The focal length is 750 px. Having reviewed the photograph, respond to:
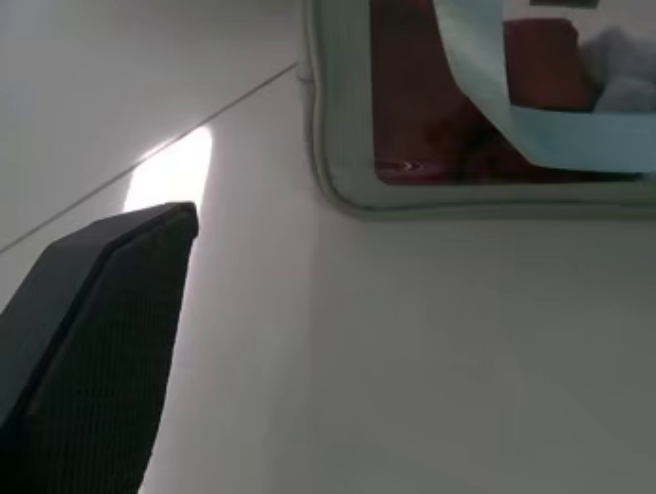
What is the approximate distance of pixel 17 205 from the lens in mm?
359

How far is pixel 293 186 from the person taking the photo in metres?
0.36

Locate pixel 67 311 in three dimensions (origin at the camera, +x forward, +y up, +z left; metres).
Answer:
(0.069, -0.006, 0.023)

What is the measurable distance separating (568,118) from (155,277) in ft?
0.79

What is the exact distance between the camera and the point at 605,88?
1.042ft

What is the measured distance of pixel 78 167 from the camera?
37.2cm

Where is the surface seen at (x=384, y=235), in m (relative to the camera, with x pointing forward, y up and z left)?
(0.345, 0.006, -0.026)

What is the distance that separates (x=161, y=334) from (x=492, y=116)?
196mm

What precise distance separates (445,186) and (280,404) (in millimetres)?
117

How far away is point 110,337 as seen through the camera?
0.07 metres

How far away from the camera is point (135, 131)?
384 millimetres

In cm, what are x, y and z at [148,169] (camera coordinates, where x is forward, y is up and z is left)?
(36.9, 3.8, 8.7)

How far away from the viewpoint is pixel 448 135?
318 mm

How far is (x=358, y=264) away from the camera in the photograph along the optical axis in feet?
1.10

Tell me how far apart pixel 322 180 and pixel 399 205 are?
0.126 ft

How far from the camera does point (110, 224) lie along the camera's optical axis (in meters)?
0.09

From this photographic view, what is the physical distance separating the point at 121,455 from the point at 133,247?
0.069ft
